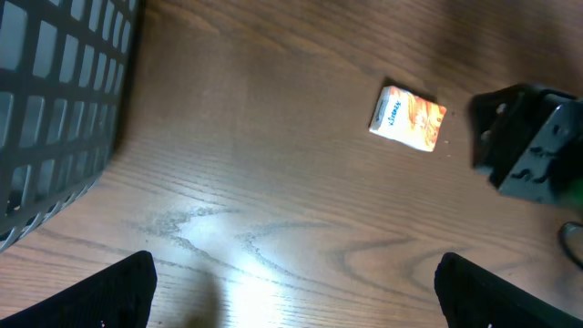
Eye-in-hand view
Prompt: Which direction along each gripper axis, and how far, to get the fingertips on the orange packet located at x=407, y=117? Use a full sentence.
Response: The hand-frame displacement from the fingertips to the orange packet located at x=407, y=117 is 12.2cm to the right, 2.2cm down and 23.5cm forward.

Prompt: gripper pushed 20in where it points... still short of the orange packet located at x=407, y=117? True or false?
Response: false

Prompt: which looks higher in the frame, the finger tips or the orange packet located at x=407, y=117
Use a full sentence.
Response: The orange packet located at x=407, y=117 is higher in the frame.

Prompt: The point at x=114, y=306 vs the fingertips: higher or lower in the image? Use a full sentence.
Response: In the image, the point at x=114, y=306 appears lower than the fingertips.

